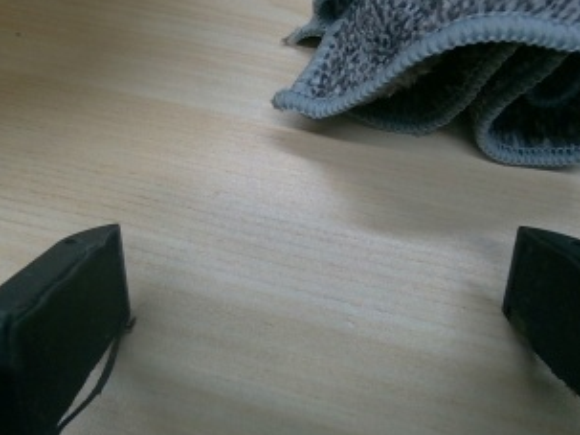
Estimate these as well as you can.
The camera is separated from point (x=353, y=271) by 10.3 centimeters.
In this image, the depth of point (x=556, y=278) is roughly 7.4 centimeters.
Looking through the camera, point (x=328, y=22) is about 12.9 centimeters away.
